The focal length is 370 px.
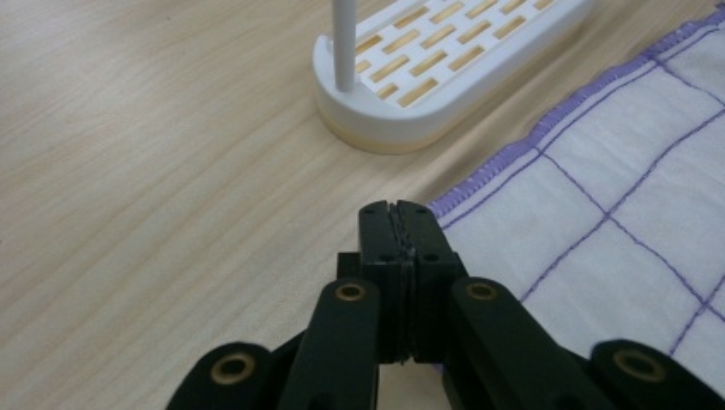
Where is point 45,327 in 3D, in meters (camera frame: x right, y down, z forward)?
(-0.112, 0.043, 0.130)

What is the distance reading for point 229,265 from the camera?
139 mm

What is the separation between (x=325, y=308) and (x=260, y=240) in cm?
8.4

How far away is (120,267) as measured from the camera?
139 mm

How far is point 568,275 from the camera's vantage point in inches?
5.43

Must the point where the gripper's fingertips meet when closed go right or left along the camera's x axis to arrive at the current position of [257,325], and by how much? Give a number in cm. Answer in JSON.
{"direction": "left", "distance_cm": 4.7}

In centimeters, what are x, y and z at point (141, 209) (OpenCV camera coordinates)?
(-9.0, 0.2, 14.9)

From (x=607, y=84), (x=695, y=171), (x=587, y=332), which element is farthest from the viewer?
(x=607, y=84)

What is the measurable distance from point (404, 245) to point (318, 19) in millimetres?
157

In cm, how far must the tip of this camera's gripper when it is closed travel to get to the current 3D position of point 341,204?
4.2

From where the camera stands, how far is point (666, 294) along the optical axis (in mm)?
135

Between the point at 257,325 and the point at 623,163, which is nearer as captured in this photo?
the point at 257,325

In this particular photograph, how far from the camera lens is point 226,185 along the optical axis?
6.07 inches

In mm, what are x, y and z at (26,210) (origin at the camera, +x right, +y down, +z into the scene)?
(-136, 2, 149)

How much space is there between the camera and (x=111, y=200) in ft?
0.495

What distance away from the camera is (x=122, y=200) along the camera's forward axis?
0.495 ft

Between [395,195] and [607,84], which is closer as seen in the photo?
[395,195]

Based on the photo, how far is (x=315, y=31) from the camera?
7.60 inches

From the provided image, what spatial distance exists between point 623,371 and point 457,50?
15.2 centimetres

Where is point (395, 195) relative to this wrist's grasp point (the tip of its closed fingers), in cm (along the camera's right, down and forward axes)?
(0.4, -1.1, 3.9)

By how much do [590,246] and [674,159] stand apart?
0.202 ft

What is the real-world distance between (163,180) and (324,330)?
0.412ft

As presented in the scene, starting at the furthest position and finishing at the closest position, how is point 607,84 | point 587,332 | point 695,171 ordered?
point 607,84 > point 695,171 > point 587,332

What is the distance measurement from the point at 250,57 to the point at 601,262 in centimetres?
18.1

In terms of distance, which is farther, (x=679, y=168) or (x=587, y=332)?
(x=679, y=168)

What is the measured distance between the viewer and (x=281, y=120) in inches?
6.63

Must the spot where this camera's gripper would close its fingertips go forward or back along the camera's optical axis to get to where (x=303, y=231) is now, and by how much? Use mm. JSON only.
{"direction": "forward", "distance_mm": 32}
